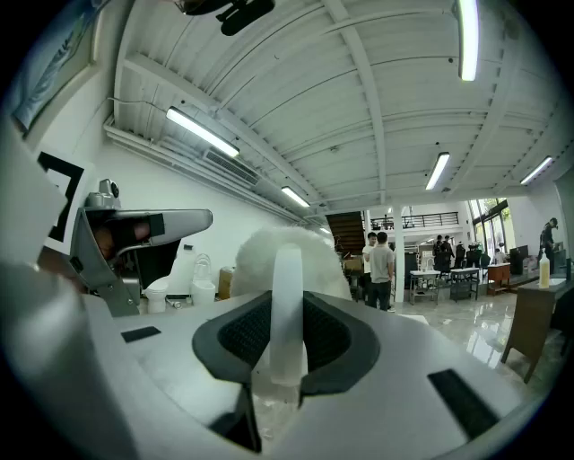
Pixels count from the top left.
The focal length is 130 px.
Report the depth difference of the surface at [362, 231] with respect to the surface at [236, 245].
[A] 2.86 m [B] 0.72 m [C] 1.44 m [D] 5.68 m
C
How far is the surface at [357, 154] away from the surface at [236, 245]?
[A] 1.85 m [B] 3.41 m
B
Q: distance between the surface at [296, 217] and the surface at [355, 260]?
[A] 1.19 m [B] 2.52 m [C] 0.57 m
B
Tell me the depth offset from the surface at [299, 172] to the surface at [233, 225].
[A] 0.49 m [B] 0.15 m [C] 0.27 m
A
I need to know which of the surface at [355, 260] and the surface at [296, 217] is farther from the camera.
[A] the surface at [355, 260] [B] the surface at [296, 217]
B
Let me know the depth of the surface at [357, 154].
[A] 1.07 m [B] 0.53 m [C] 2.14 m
C
